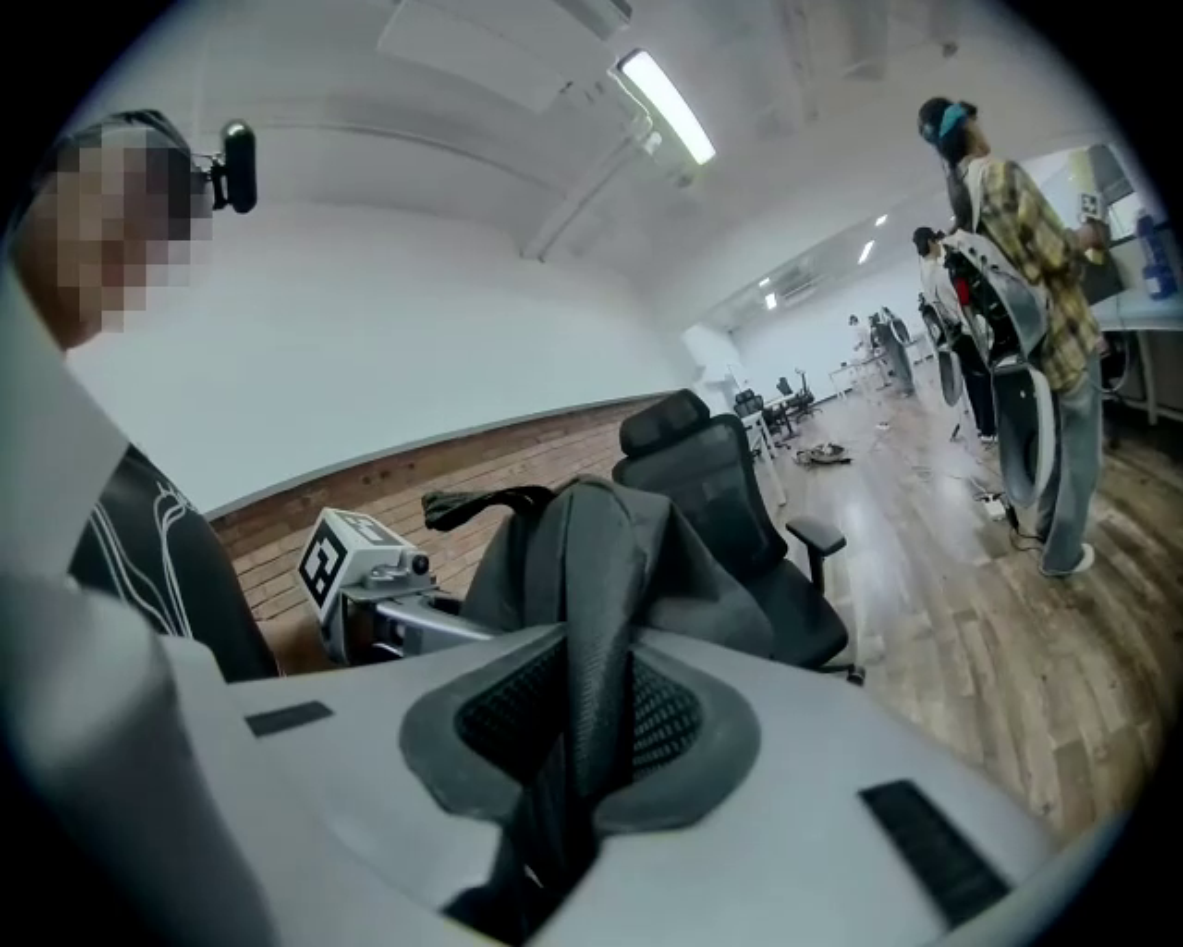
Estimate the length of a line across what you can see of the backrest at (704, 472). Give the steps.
Actual size: about 68.3 cm
Edge pixels: (634, 415), (779, 533)
Apparent size = sqrt((779 - 634)^2 + (533 - 415)^2) = 187 px
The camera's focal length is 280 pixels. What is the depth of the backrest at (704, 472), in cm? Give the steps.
Depth = focal length * actual size / apparent size = 280 * 68.3 / 187 = 102.3 cm
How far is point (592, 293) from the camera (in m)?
2.17
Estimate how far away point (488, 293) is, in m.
1.41
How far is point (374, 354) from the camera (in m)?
0.91
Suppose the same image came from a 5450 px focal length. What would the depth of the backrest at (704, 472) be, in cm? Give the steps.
Depth = focal length * actual size / apparent size = 5450 * 68.3 / 187 = 1990.6 cm
